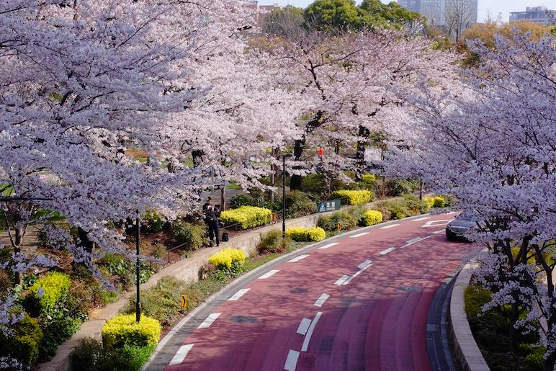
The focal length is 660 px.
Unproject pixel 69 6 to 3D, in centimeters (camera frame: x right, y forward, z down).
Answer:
(-526, 1606, -451)

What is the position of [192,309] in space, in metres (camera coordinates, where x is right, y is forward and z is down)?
(-2.56, 19.65, 3.69)

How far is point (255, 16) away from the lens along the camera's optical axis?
3153 cm

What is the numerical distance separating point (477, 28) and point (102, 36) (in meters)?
56.8

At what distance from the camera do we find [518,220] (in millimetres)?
12442

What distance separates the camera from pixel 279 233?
2793 centimetres

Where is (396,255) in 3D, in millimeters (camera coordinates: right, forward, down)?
(4829, 27438, 2842)

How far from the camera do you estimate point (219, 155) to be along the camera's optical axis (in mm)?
24120

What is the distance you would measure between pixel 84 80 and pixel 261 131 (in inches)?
634

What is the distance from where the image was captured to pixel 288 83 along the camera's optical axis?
3491cm

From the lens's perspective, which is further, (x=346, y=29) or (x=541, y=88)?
(x=346, y=29)

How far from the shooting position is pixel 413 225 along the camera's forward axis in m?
33.8

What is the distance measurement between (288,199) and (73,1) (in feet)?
57.9

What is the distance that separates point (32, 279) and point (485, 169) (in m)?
11.1

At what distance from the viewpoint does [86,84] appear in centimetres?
1008

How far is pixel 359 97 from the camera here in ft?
116

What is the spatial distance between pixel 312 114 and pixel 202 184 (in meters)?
19.4

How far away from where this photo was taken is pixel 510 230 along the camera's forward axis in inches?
402

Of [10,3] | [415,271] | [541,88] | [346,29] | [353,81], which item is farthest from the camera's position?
[346,29]

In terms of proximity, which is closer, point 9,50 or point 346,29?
point 9,50

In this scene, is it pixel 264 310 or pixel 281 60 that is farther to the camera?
pixel 281 60

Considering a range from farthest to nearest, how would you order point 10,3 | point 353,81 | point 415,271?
1. point 353,81
2. point 415,271
3. point 10,3

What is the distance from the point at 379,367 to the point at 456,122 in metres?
6.07
